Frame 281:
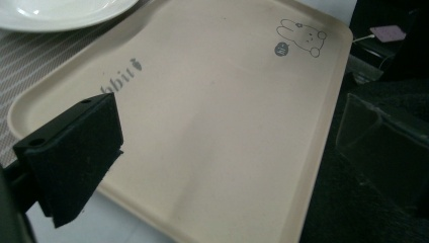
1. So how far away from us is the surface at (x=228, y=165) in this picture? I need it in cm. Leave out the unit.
20.5
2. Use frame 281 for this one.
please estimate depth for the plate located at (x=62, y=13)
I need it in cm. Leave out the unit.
25.9
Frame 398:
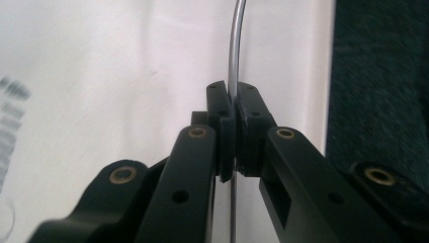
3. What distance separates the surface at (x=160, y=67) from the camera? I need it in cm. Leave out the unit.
16.2
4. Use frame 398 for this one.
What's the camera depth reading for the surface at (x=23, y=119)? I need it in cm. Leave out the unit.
14.1
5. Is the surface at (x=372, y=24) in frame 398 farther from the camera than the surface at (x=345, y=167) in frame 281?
No.
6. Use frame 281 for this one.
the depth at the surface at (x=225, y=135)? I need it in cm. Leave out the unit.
22.0
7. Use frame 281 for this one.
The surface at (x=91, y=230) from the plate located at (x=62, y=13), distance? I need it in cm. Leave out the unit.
24.7
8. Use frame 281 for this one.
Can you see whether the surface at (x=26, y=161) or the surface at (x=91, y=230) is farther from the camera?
surface at (x=91, y=230)
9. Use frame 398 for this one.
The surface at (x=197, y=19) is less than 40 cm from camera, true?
Yes.
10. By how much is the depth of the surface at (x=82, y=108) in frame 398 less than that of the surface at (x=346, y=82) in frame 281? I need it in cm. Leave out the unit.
14.8
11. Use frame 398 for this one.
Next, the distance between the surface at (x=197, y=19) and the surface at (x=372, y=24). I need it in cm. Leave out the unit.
15.2
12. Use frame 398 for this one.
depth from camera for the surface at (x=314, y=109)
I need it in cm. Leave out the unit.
17.7
